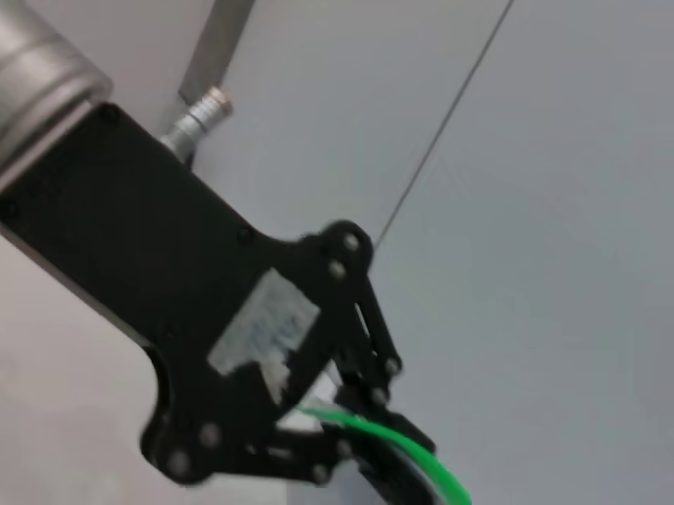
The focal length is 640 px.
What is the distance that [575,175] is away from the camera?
0.406m

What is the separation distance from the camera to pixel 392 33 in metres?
0.552

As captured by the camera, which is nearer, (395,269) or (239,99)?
(395,269)

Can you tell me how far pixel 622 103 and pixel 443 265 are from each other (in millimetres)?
165

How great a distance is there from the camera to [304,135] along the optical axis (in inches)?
25.33

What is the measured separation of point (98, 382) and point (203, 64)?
641mm

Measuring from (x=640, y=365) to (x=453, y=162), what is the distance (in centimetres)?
19.9

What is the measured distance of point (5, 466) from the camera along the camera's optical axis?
0.176 metres

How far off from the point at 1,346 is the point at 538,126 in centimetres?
34.7

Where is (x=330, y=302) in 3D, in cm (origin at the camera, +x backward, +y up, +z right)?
(-11.9, -0.9, -0.3)

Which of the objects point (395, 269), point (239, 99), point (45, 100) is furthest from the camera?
point (239, 99)

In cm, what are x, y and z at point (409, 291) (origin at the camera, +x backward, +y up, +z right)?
(-50.6, -3.0, 5.2)

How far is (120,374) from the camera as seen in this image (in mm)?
226

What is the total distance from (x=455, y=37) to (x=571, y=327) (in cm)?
24.1

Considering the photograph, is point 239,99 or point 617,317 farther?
point 239,99

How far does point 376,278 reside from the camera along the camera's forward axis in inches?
21.17

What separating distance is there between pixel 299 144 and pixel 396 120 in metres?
0.144

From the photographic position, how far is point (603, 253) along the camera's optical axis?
0.386 m

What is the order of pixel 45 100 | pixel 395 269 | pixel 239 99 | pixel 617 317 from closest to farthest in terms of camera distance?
pixel 45 100, pixel 617 317, pixel 395 269, pixel 239 99

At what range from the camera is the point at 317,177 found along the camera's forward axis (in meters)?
0.619

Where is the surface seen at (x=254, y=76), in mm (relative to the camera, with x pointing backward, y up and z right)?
(-739, 205, -104)

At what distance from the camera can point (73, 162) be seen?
11.0 cm
